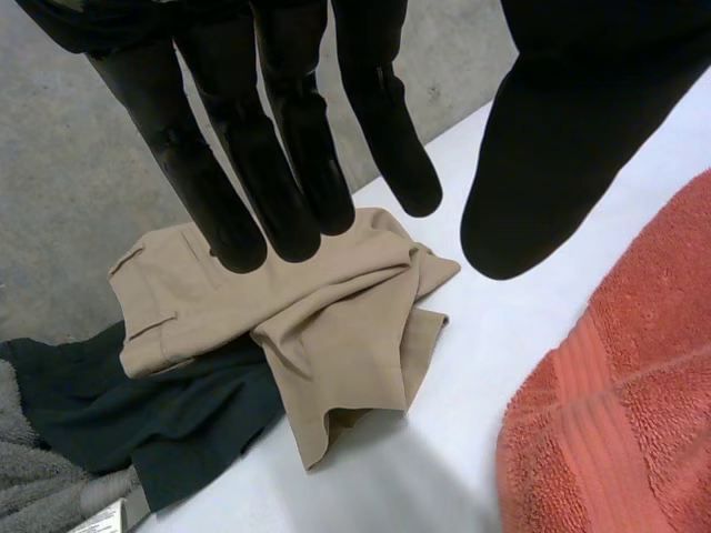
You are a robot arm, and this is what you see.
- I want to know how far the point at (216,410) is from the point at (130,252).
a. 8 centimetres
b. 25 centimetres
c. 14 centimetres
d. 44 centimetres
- b. 25 centimetres
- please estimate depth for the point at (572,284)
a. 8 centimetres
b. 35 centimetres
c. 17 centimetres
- b. 35 centimetres
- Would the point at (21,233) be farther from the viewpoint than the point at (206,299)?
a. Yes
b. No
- a. Yes
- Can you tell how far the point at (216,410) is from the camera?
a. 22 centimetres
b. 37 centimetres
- b. 37 centimetres
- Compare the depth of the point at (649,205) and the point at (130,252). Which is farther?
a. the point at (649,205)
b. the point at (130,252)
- b. the point at (130,252)
